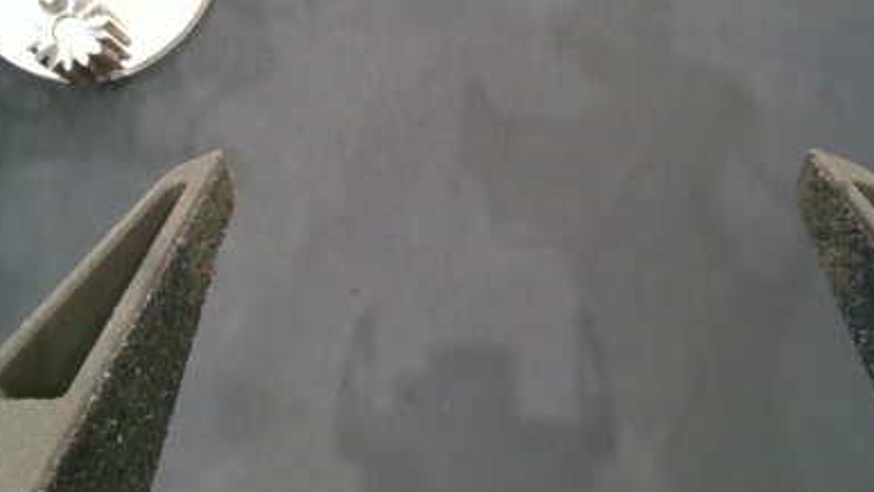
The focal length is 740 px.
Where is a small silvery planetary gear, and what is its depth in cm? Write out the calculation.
Pixel: (82, 39)
Opposite edges: (41, 3), (112, 73)
Span in pixels = √((112 − 41)² + (73 − 3)²) = 100 px
True span ≈ 5.1 cm
Depth = focal length × true span ÷ span in pixels = 740 × 5.1 ÷ 100 = 37.7 cm
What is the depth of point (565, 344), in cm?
35.3
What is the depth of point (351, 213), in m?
0.365
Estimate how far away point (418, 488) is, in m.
0.345
